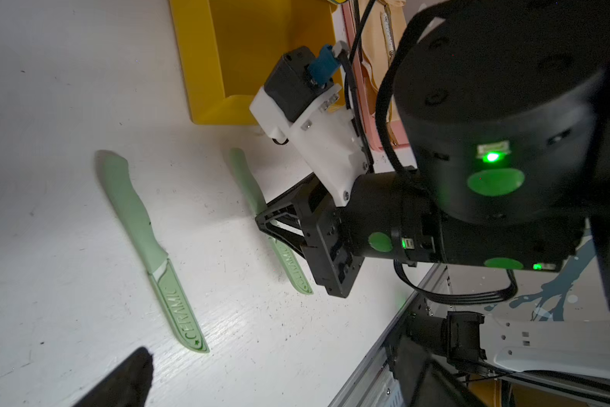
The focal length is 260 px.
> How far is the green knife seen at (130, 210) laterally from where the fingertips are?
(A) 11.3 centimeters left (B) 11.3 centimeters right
(A)
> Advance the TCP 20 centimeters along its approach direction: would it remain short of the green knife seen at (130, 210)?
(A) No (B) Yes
(A)
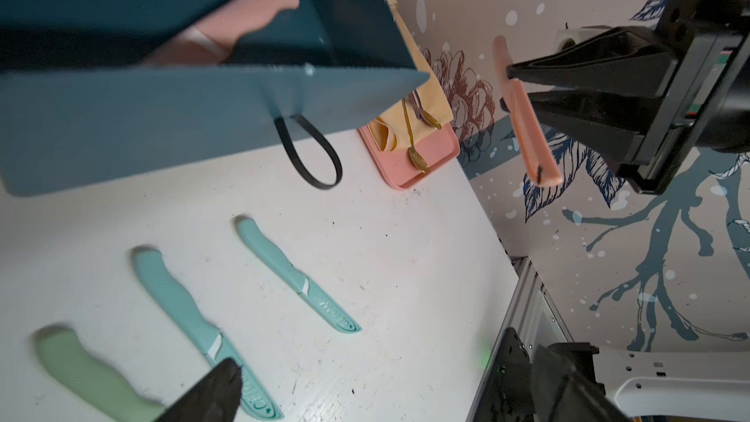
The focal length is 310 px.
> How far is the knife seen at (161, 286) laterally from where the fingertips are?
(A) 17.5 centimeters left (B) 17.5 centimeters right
(A)
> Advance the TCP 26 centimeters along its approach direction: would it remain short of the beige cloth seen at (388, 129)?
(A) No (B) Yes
(B)
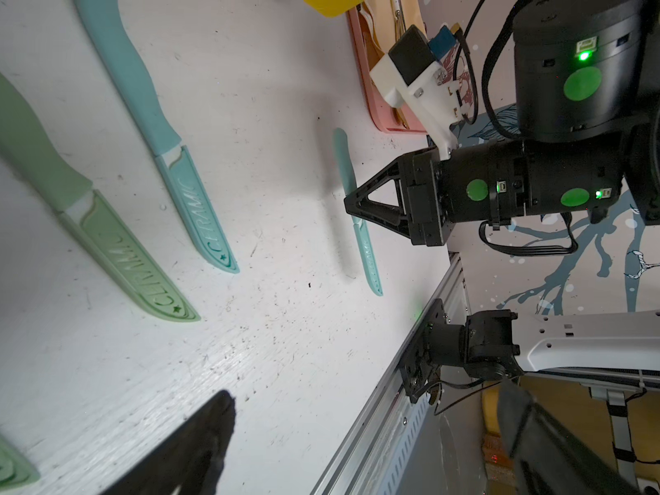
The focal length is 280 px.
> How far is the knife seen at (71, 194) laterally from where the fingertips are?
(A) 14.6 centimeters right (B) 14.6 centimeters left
(B)
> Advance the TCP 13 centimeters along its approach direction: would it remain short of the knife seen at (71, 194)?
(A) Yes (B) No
(B)
